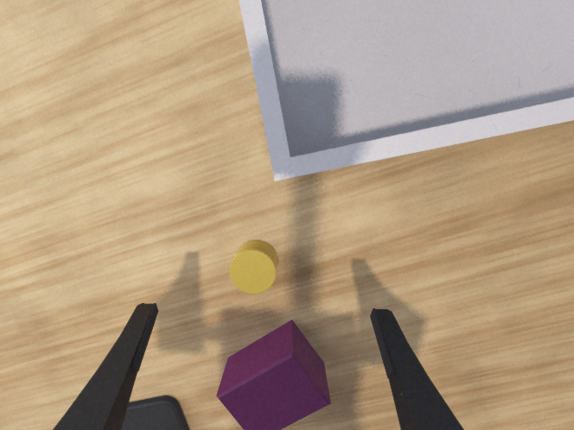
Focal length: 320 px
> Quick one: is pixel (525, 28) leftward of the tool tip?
No.
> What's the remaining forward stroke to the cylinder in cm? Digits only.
4.3
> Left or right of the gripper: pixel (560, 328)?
right
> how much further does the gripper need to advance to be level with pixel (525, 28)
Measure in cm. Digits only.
11.1
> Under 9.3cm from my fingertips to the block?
Yes.
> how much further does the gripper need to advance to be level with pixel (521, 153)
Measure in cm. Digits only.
8.5
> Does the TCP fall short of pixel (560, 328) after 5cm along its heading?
No.
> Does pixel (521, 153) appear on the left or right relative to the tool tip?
right
